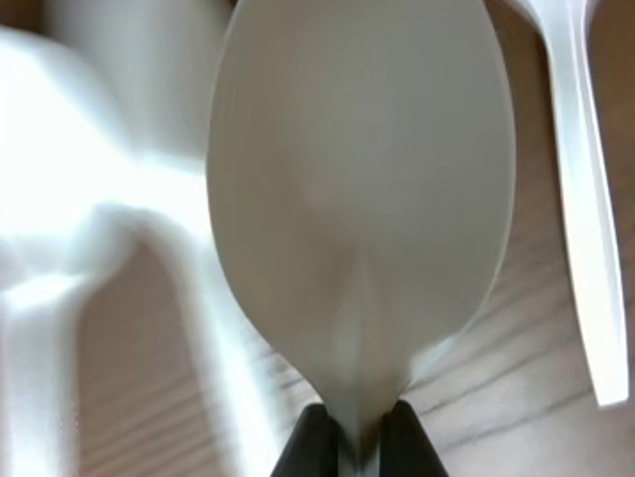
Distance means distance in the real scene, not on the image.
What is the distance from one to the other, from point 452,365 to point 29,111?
5.09 inches

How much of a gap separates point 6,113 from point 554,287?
148 mm

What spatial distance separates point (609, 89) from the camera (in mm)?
136

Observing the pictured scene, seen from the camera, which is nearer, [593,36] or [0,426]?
[593,36]

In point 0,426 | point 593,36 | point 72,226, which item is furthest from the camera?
point 0,426

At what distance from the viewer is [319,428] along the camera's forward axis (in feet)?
0.269

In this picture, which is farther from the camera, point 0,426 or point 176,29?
point 0,426

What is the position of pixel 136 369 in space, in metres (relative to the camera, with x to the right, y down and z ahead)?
(-0.052, 0.038, 0.169)

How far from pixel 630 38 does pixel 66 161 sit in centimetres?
14.1

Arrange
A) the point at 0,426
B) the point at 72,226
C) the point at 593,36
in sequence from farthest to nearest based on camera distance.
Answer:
the point at 0,426 → the point at 72,226 → the point at 593,36

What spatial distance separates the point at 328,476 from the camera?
2.93 inches

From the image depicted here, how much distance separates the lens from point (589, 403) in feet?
0.531

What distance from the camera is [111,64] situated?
14.1 centimetres

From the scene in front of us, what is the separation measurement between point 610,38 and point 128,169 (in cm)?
12.2

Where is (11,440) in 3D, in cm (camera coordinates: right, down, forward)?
(-9.3, 6.2, 18.0)

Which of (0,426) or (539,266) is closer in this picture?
(539,266)

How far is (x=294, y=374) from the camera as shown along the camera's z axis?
0.543ft

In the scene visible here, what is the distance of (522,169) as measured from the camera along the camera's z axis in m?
0.143

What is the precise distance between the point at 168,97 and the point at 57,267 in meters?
0.058

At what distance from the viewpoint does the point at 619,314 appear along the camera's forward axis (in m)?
0.153

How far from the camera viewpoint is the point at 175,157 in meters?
0.146

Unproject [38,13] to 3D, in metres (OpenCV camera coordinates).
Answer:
(-0.067, -0.054, 0.141)

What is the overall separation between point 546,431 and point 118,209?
0.446 feet
